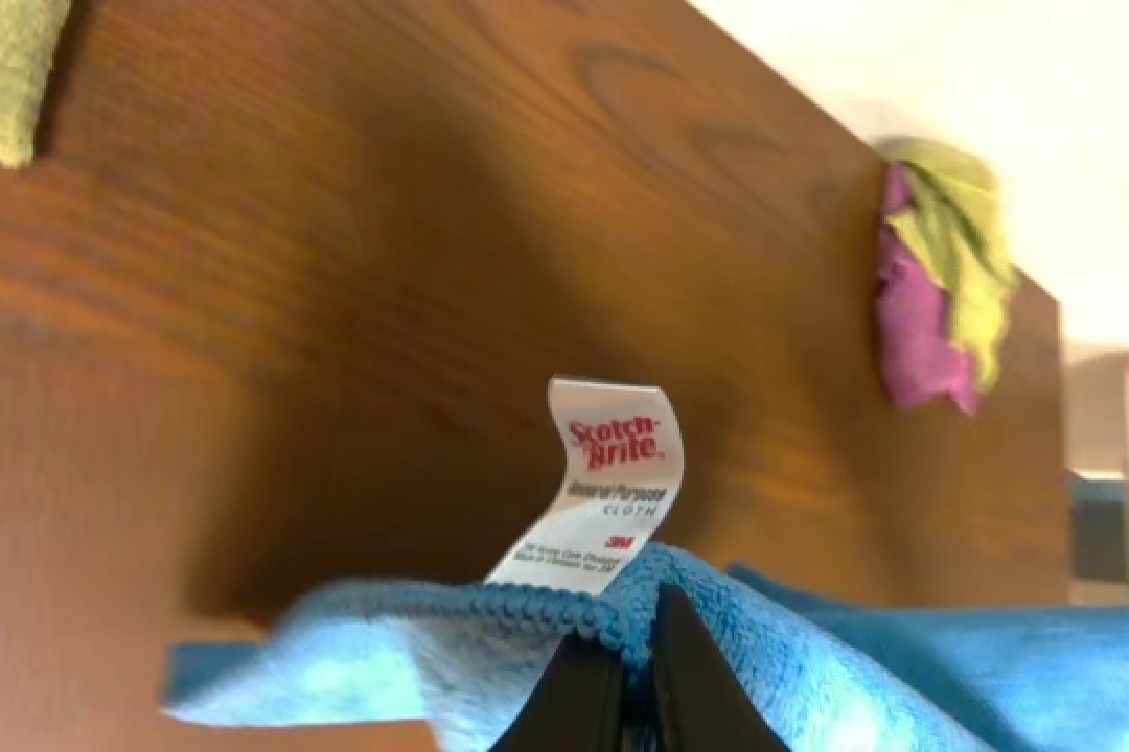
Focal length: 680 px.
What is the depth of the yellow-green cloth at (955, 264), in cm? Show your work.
Real span ≈ 24.3 cm
Edges: (928, 143), (983, 390)
Span in the image = √((983 - 928)² + (390 - 143)²) = 253 px
Distance from the camera = focal length × real span / span in the image = 680 × 24.3 / 253 = 65.3 cm
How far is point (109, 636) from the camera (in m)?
0.250
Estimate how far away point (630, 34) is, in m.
0.458
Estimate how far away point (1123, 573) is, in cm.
102.1
